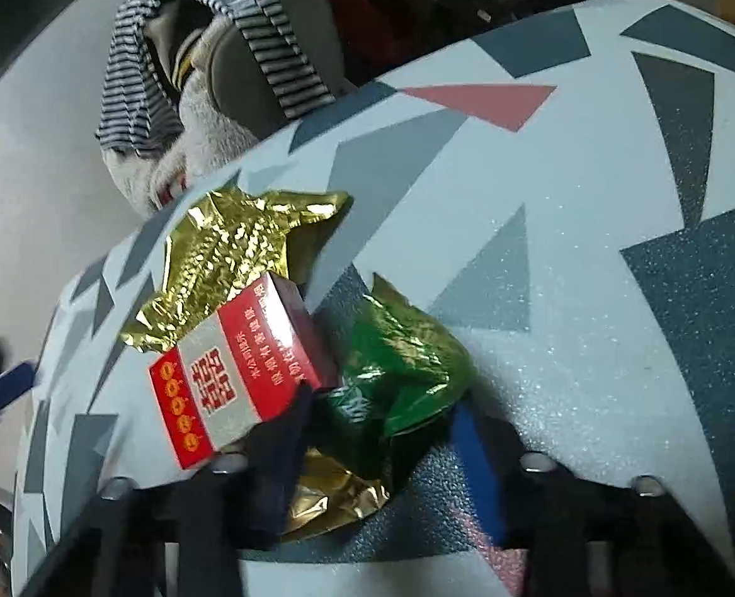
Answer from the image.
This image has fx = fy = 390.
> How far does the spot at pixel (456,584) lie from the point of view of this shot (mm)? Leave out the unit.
96
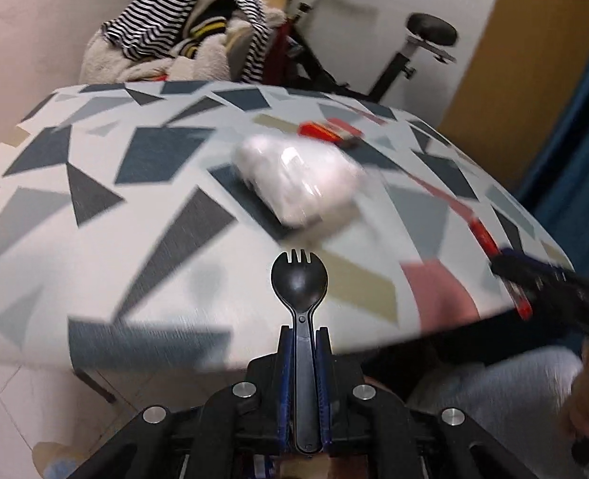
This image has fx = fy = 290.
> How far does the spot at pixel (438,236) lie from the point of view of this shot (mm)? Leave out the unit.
308
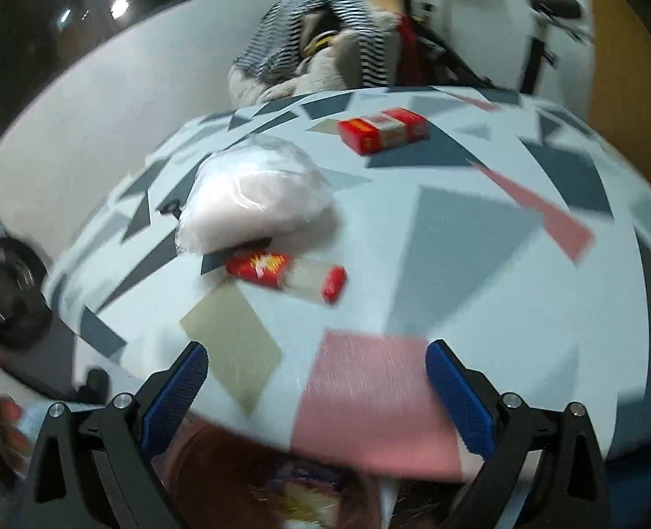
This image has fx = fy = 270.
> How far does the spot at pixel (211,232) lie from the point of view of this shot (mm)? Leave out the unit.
163
